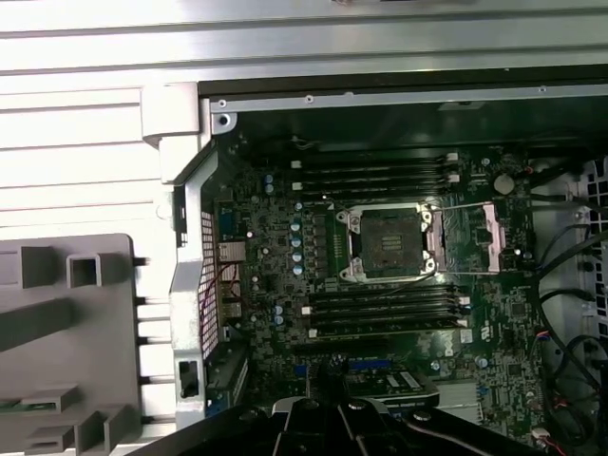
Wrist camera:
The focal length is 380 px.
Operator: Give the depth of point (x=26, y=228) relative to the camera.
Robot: 377mm
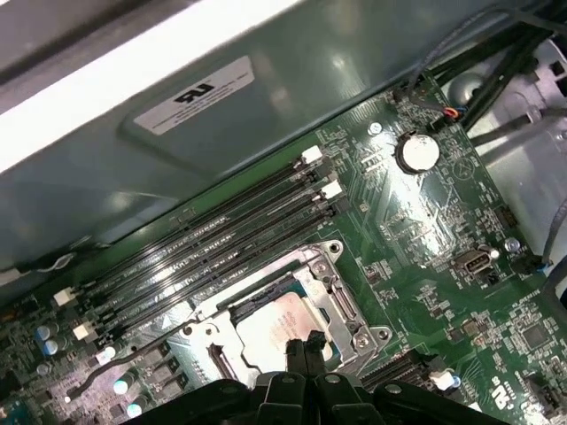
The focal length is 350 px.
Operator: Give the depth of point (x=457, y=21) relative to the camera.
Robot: 148mm
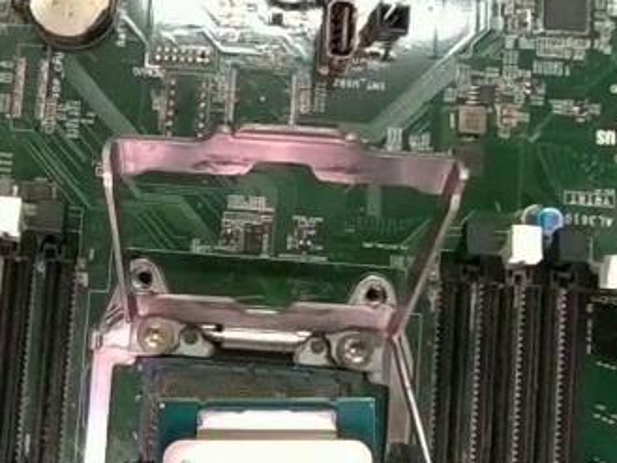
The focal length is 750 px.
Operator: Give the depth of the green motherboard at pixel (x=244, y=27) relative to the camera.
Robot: 182mm
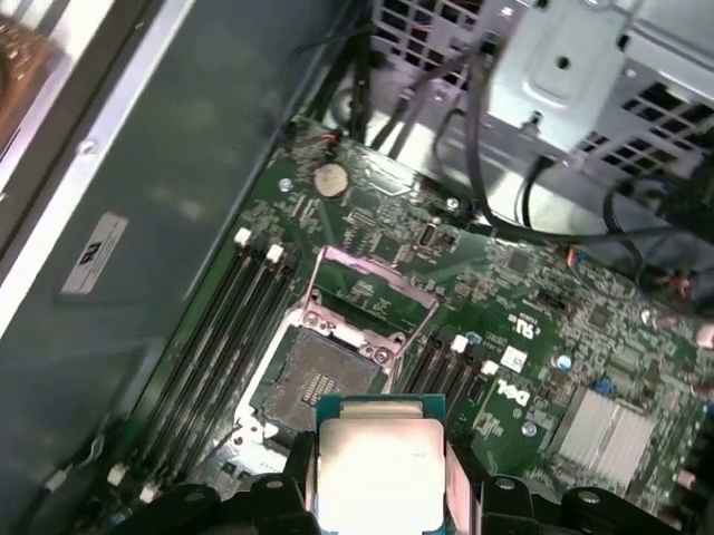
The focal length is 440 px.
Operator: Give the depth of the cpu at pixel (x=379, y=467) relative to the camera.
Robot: 150mm
